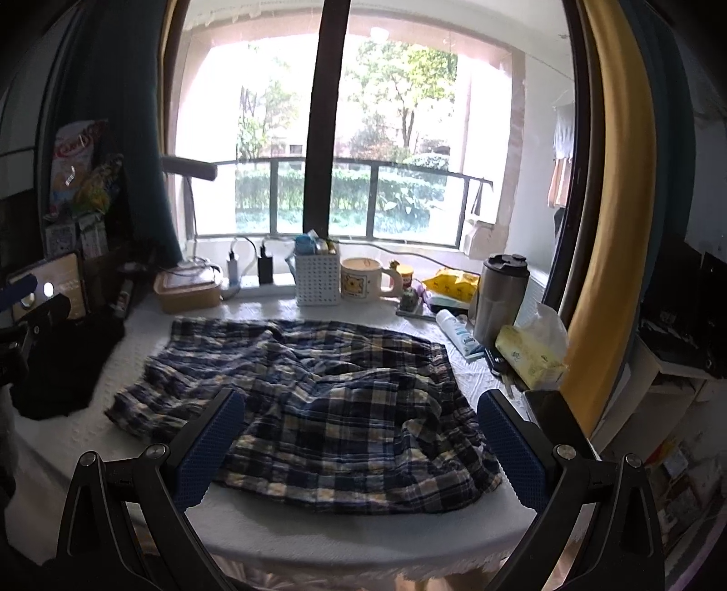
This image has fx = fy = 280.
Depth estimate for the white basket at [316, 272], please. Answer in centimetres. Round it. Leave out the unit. 57
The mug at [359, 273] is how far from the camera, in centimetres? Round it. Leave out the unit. 60
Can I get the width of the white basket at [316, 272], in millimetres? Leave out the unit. 94
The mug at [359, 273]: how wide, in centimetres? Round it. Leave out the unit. 14
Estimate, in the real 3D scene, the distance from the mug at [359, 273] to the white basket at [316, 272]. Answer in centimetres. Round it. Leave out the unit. 9
